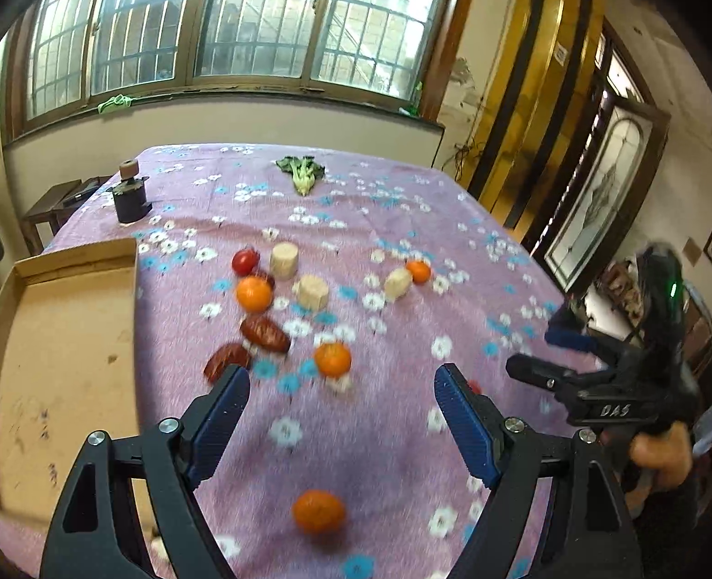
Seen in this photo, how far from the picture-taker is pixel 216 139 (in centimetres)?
112.1

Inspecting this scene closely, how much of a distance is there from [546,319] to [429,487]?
1.134ft

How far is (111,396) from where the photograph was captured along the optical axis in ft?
0.532

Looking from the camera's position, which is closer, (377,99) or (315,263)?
(315,263)

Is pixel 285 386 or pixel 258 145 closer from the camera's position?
pixel 285 386

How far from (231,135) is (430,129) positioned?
1.047m

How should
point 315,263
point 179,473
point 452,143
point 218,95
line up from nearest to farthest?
1. point 179,473
2. point 315,263
3. point 218,95
4. point 452,143

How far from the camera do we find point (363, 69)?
123.7 centimetres

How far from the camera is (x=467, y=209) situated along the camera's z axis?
64.0cm

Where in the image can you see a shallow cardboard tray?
(58,358)

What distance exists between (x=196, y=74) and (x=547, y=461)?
1.695 m

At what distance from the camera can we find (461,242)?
0.498 metres

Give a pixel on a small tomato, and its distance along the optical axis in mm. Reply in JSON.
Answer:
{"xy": [244, 262], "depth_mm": 299}

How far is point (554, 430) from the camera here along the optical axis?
240 mm

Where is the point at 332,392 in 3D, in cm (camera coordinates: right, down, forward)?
(-2.0, 9.0, 23.4)

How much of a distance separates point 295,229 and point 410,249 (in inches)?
6.94

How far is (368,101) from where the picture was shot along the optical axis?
1261mm

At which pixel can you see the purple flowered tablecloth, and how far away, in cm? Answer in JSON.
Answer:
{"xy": [401, 221], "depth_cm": 49.8}

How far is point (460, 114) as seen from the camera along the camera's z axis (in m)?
1.296

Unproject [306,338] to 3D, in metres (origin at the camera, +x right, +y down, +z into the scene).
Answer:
(-0.049, 0.048, 0.270)
